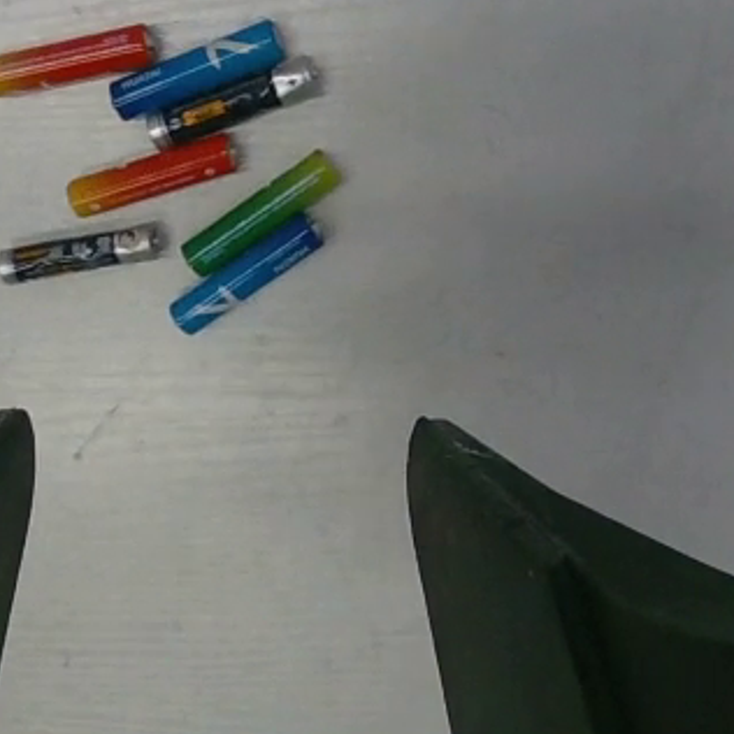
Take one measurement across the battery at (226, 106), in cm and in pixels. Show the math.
Real size ≈ 4.2 cm
Edges: (152, 136), (316, 71)
Size in the image = √((316 − 152)² + (136 − 71)²) = 176 px
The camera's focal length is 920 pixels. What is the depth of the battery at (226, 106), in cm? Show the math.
Depth = focal length × real size / size in the image = 920 × 4.2 / 176 = 22.0 cm
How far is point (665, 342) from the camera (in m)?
0.23
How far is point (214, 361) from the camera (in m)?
0.24
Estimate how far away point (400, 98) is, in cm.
22.0
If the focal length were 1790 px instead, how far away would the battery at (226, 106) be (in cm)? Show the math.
Depth = focal length × real size / size in the image = 1790 × 4.2 / 176 = 42.7 cm
